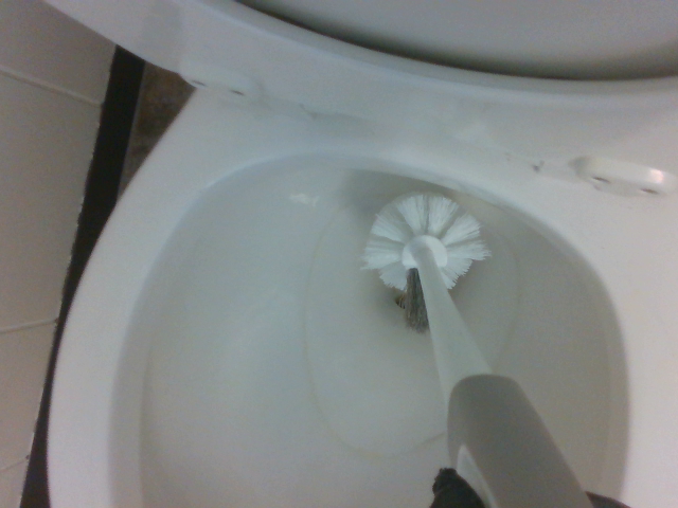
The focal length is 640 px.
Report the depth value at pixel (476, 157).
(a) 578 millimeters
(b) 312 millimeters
b
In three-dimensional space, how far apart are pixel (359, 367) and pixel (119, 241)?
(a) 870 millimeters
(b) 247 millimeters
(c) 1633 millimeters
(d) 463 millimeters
b
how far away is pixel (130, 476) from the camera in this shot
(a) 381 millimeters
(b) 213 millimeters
a
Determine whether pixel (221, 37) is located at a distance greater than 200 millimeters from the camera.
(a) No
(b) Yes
b
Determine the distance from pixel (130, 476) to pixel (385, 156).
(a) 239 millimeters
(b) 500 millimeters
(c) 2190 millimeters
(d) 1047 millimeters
a
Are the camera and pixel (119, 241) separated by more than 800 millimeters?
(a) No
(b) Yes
a
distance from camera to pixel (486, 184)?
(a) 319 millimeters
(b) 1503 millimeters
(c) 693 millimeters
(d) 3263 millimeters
a
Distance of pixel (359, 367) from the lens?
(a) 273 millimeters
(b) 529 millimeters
b
